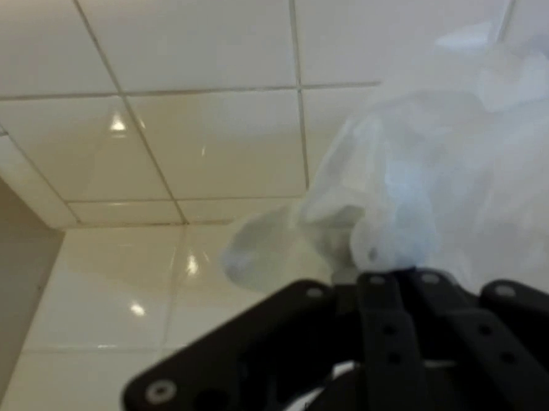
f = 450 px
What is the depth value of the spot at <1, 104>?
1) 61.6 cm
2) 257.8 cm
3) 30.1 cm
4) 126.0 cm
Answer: 3
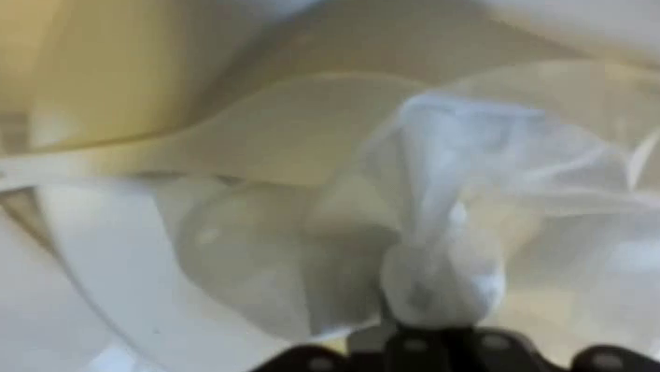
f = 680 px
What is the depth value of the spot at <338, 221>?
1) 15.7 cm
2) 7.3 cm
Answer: 1
